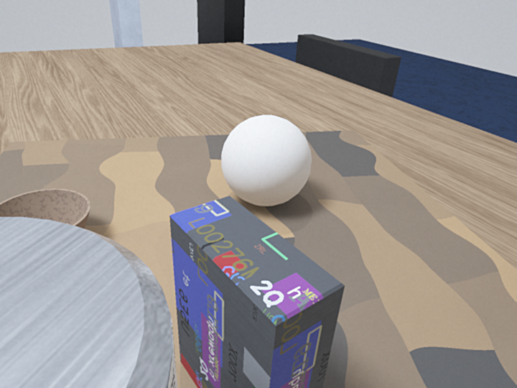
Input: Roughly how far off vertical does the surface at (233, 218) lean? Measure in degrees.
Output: 90 degrees
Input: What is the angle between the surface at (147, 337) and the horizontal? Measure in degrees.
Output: 45 degrees
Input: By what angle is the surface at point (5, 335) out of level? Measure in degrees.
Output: 0 degrees
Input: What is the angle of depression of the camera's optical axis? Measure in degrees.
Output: 30 degrees
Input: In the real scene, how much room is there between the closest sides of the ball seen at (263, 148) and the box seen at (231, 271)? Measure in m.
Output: 0.10m
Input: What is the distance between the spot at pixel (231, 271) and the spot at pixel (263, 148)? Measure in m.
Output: 0.15m
